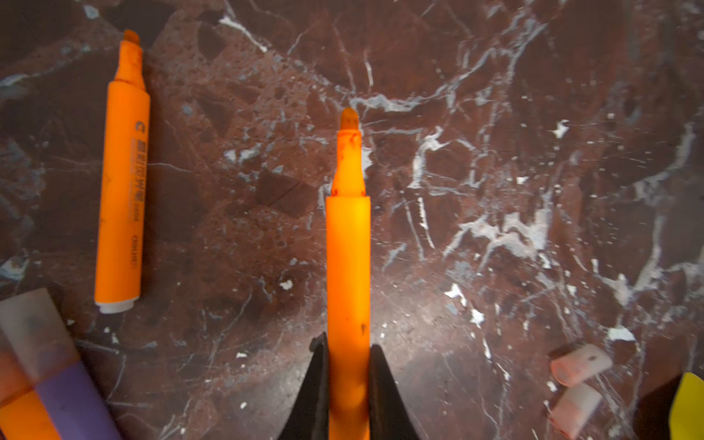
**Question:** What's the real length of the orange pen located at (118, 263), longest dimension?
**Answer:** 5.1 inches

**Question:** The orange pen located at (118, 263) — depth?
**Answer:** 4.4 inches

